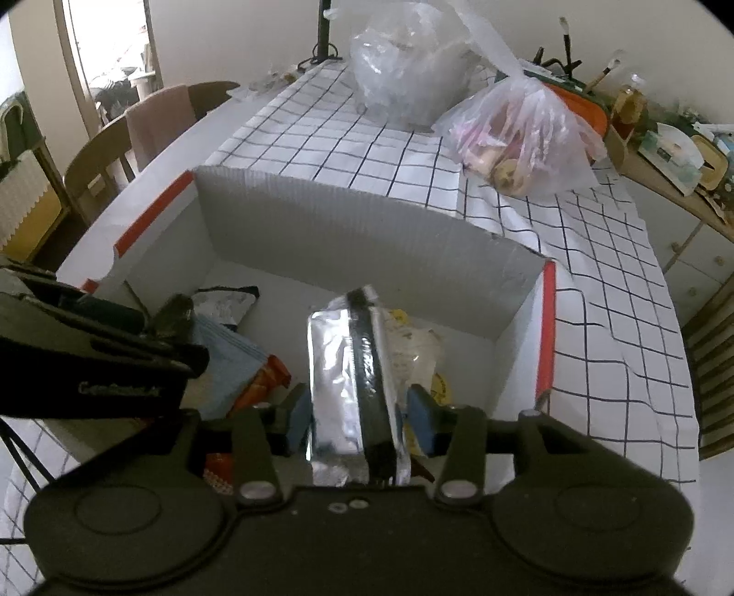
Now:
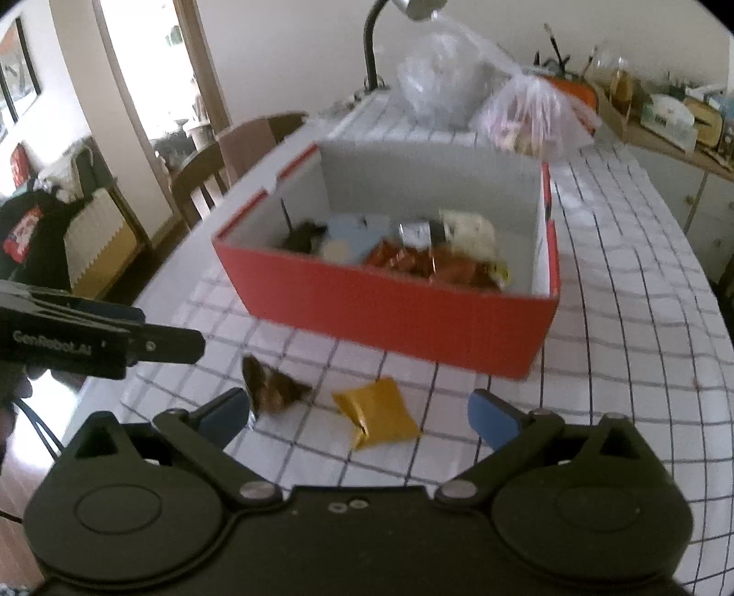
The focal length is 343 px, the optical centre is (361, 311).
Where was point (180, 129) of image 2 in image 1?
[125, 78]
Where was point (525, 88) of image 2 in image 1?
[522, 96]
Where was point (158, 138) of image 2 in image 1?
[102, 87]
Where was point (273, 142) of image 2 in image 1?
[192, 116]
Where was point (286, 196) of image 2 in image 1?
[133, 273]
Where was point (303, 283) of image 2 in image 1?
hidden
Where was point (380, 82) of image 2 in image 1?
[333, 51]
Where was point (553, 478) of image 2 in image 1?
on the gripper
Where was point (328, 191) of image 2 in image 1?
[212, 236]
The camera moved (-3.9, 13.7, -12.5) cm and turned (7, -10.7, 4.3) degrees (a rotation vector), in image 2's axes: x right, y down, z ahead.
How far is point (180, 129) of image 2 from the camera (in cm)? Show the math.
In image 1: (125, 78)
Lens distortion: too large to triangulate
Depth by eye ~ 263.9 cm
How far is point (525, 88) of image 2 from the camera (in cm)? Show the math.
In image 1: (522, 96)
Lens distortion: too large to triangulate
Depth by eye ~ 43.8 cm
